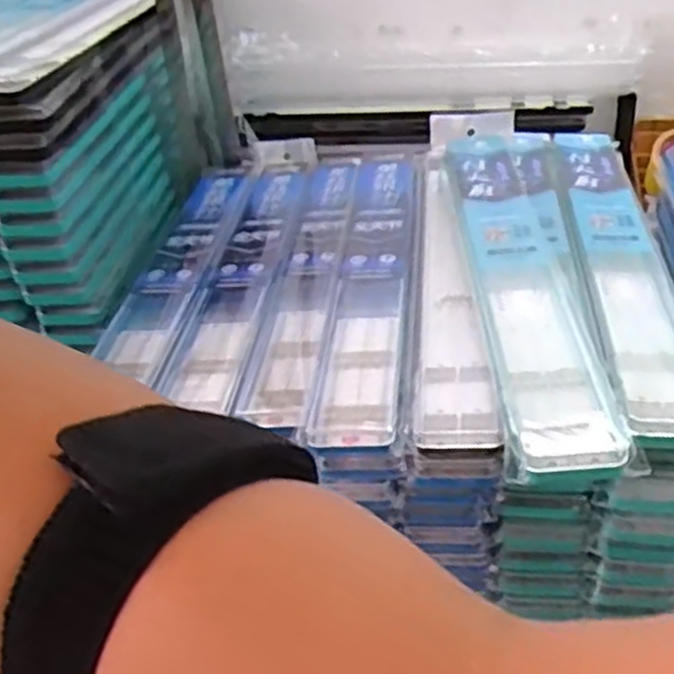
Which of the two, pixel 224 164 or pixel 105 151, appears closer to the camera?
pixel 105 151

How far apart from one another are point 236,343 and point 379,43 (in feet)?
1.853

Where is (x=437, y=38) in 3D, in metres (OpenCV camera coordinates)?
(0.126, -0.370, 1.002)

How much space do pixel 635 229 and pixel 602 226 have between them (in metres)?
0.027

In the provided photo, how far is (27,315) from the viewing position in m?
0.767

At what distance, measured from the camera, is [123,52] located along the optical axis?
84.5 centimetres

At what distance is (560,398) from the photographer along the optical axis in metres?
0.481

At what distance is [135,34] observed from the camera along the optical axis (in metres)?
0.869

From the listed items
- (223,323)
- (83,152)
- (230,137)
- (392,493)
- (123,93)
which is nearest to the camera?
(392,493)

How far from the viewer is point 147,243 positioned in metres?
0.857

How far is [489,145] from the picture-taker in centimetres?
77.1

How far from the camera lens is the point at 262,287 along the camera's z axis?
69.1 cm

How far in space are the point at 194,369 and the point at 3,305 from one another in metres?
0.229

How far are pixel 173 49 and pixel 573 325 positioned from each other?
56.0 cm

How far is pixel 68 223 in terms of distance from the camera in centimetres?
69.5

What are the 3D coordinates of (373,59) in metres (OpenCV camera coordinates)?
(0.047, -0.358, 1.048)

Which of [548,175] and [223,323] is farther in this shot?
[548,175]

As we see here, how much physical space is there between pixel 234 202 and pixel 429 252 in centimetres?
26.0

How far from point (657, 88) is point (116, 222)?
0.668m

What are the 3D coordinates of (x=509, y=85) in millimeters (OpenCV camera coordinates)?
(219, -318, 1020)

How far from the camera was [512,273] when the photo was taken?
584 millimetres

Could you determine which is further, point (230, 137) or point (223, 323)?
point (230, 137)

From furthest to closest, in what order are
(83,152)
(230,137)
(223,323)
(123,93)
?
(230,137) → (123,93) → (83,152) → (223,323)
